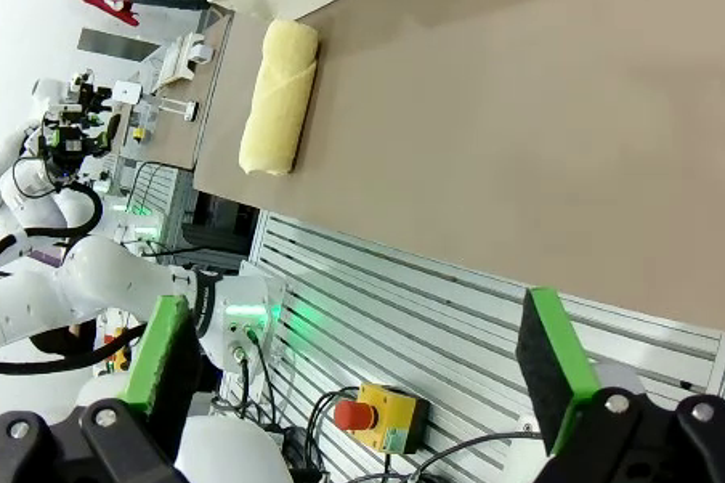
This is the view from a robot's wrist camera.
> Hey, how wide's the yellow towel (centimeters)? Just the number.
7.6
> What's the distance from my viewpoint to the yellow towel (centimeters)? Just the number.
77.5
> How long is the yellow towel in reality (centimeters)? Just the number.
21.0
